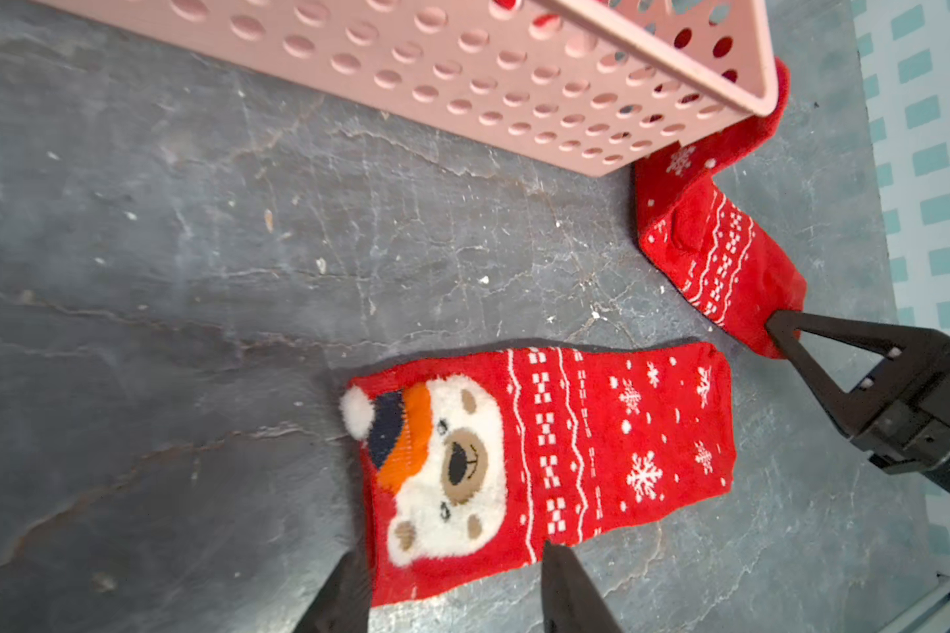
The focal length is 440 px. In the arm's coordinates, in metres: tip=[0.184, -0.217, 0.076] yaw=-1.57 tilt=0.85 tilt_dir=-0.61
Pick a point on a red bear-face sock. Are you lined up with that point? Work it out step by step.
Red bear-face sock: at (527, 447)
Where the gripper would land, going straight down: (347, 522)
Gap right in the image ≈ 0.075 m
Gap up in the image ≈ 0.021 m
Image right, in the arm's axes = (cos(yaw), sin(yaw)) = (cos(-1.57), sin(-1.57)) = (0.001, -1.000)
Image up, in the arm's axes = (-sin(yaw), cos(yaw)) = (1.000, 0.001)
Move = gap right × image right + gap up × image up = 0.075 × (0.001, -1.000) + 0.021 × (1.000, 0.001) = (0.021, -0.075) m
Target = tip + move = (0.184, -0.217) + (0.021, -0.075) = (0.205, -0.292) m
Length of the move = √(0.021² + (-0.075)²) = 0.078 m
Lined up (within 0.02 m)? 0.078 ≥ 0.02, so no
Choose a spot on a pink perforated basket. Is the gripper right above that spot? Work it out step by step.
Pink perforated basket: at (579, 82)
Where the gripper would land, going straight down: (347, 522)
Gap right in the image ≈ 0.058 m
Gap up in the image ≈ 0.142 m
Image right, in the arm's axes = (cos(yaw), sin(yaw)) = (cos(-1.57), sin(-1.57)) = (0.001, -1.000)
Image up, in the arm's axes = (-sin(yaw), cos(yaw)) = (1.000, 0.001)
Move = gap right × image right + gap up × image up = 0.058 × (0.001, -1.000) + 0.142 × (1.000, 0.001) = (0.142, -0.058) m
Target = tip + move = (0.184, -0.217) + (0.142, -0.058) = (0.326, -0.275) m
Length of the move = √(0.142² + (-0.058)²) = 0.153 m
Lined up (within 0.02 m)? 0.153 ≥ 0.02, so no
